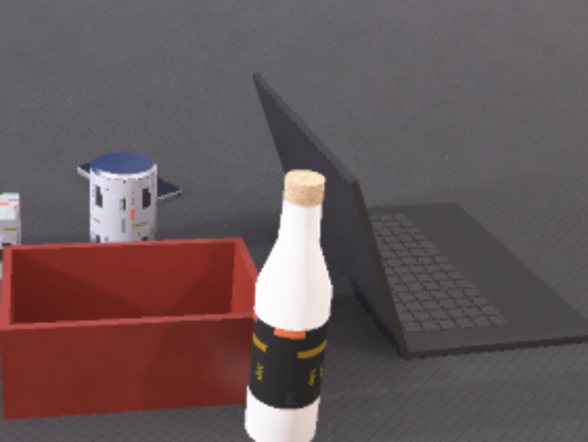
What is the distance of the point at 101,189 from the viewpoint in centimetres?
99.9

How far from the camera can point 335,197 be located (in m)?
0.903

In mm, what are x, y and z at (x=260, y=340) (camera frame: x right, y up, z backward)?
(-27, -95, -749)

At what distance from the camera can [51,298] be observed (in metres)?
0.895

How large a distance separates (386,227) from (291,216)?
0.465 meters

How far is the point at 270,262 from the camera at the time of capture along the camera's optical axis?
0.732 metres

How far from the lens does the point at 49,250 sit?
34.33 inches

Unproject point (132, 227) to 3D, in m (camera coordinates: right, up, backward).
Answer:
(-0.177, -0.007, -1.017)

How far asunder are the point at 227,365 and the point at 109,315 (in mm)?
169

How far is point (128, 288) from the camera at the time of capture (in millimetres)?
911

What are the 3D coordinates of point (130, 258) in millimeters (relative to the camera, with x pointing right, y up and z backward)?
(-158, -37, -898)

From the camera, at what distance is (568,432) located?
843mm

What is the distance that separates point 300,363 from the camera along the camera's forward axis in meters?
0.747

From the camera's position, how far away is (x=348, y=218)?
88.6cm
